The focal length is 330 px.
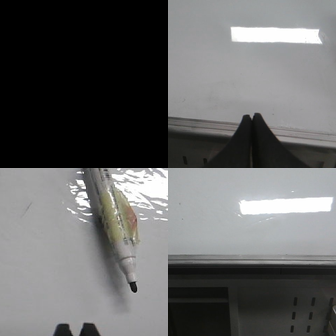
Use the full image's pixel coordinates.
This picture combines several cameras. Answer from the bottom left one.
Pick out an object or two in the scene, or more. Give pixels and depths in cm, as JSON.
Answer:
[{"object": "uncapped marker", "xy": [111, 215], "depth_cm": 25.7}]

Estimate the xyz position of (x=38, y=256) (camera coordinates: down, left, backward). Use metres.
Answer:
(0.004, 0.038, -0.269)

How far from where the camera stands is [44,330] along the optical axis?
0.820 ft

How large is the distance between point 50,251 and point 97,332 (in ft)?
0.565

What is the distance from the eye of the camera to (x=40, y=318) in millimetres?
253

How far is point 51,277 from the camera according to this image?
264 mm

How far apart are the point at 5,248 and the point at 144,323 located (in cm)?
12.5

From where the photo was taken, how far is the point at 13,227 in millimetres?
275

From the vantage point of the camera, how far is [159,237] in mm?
281

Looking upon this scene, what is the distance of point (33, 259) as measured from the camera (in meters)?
0.268

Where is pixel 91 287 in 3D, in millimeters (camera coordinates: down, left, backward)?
(28, -6, -264)

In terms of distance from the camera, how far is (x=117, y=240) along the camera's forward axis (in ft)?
0.825

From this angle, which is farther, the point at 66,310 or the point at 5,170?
the point at 5,170

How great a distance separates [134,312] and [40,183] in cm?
13.5

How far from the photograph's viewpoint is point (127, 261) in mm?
246

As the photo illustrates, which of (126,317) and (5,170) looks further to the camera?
(5,170)

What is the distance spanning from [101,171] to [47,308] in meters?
0.117
